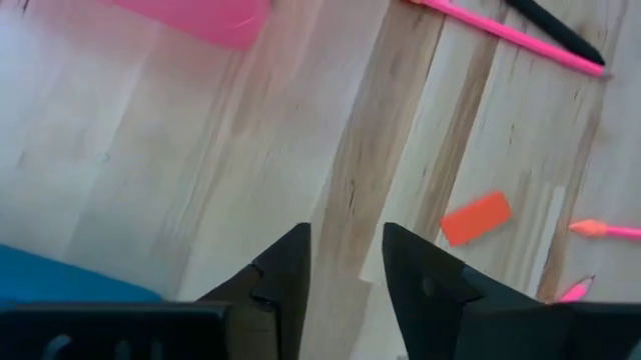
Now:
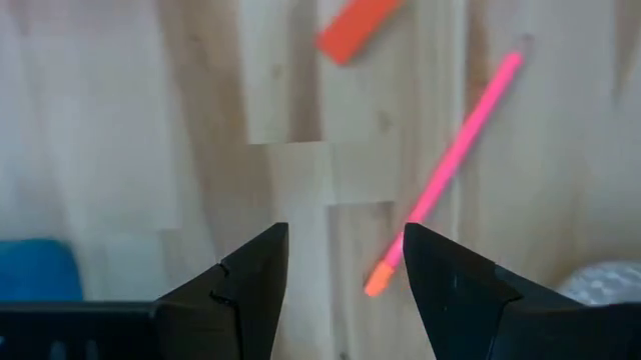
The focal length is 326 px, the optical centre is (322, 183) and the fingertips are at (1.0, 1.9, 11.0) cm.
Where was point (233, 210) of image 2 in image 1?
[323, 326]
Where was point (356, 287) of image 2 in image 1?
out of view
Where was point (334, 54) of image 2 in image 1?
[448, 234]
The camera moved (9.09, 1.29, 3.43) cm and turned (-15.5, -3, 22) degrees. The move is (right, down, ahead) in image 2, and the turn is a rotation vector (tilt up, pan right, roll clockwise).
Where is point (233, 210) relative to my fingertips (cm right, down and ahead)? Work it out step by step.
In image 1: (323, 326)
Lens distortion: small
Without the rotation = (323, 326) rotated by (15.5, 3, -22) degrees = (373, 219)
Disparity in x = 373 - 233 = 140 px
Pixels from centre = 373 - 322 = 51 px
Depth = (focal length × move right - pixels from centre × move ahead) / disparity = (326 × 9.09 - 51 × 3.43) / 140 = (2963.34 - 174.93) / 140 = 2788.41 / 140 = 19.9 cm
Right of the camera = (x - centre x) × depth / focal length = (233 - 322) × 19.9 / 326 = -5.4 cm
Down from the camera = (y - centre y) × depth / focal length = (210 - 183) × 19.9 / 326 = 1.6 cm
From the fingertips = (right, down, depth) - fingertips = (-5.4, 1.6, 19.9) - (1.0, 1.9, 11.0) = (-6.4, -0.3, 8.9) cm
Between the fingers? no
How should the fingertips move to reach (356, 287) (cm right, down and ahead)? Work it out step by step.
In image 1: out of view, so can't triangulate
Depth ≈ 21.8 cm
Right of the camera = (x - centre x) × depth / focal length = (356 - 322) × 21.8 / 326 = 2.3 cm
Down from the camera = (y - centre y) × depth / focal length = (287 - 183) × 21.8 / 326 = 7.0 cm
From the fingertips = (right, down, depth) - fingertips = (2.3, 7.0, 21.8) - (1.0, 1.9, 11.0) = (1.3, 5.1, 10.8) cm
Between the fingers? no
